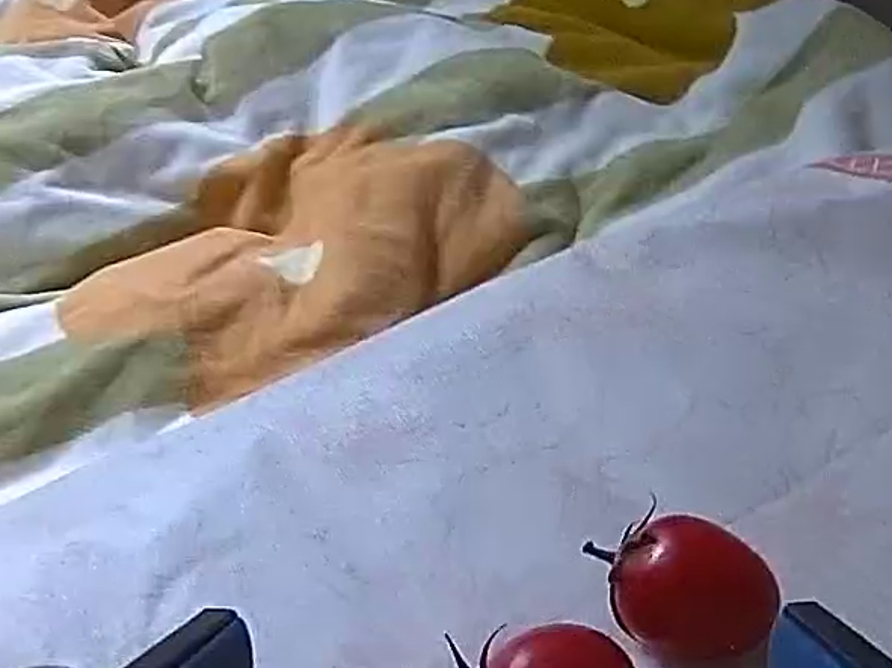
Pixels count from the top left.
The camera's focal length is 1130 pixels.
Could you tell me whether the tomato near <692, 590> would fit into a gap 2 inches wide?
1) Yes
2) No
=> 1
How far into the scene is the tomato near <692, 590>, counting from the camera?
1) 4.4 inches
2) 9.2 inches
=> 2
